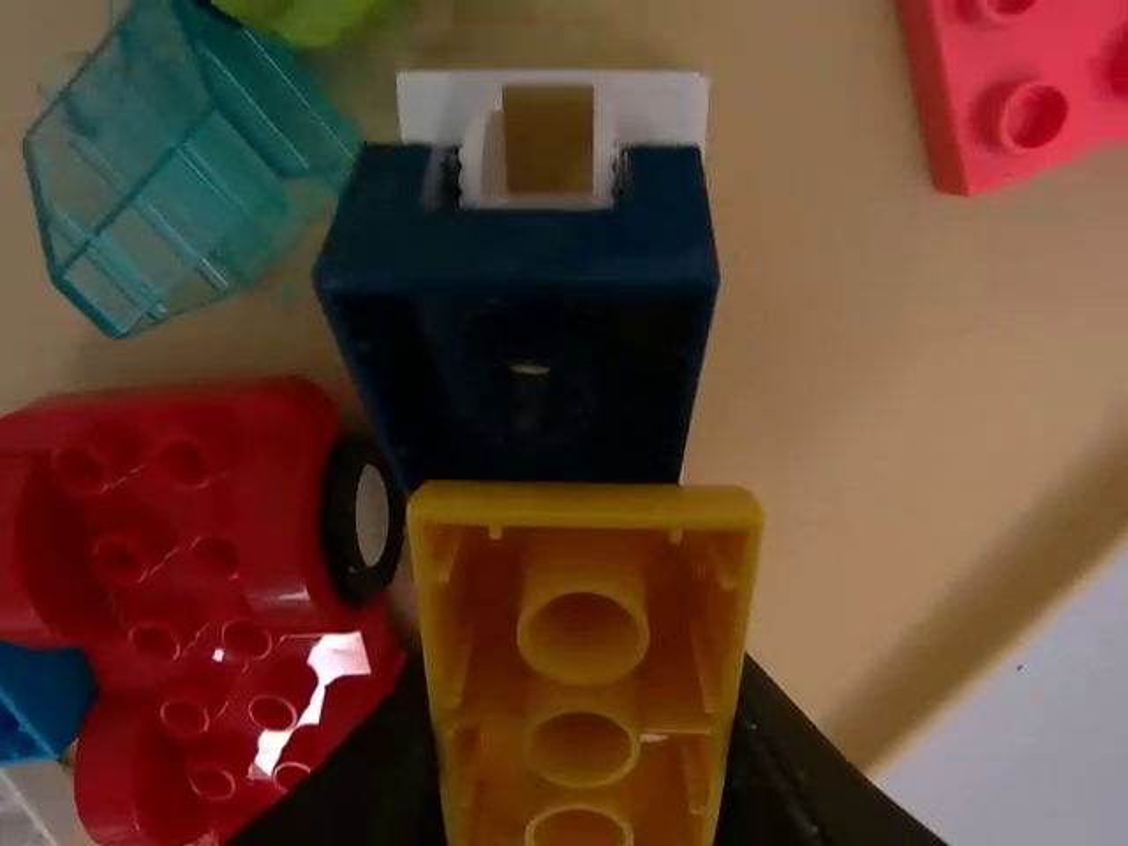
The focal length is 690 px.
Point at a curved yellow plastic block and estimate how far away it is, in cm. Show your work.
Pixel: (586, 607)
Edge pixels: (427, 664), (741, 664)
Apparent size = 741 - 427 = 314 px
True size ≈ 3.0 cm
Depth = focal length * true size / apparent size = 690 * 3.0 / 314 = 6.6 cm
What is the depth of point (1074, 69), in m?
0.087
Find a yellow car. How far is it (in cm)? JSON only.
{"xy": [300, 27], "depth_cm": 8.1}
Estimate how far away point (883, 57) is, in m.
0.095
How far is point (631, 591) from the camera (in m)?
0.064
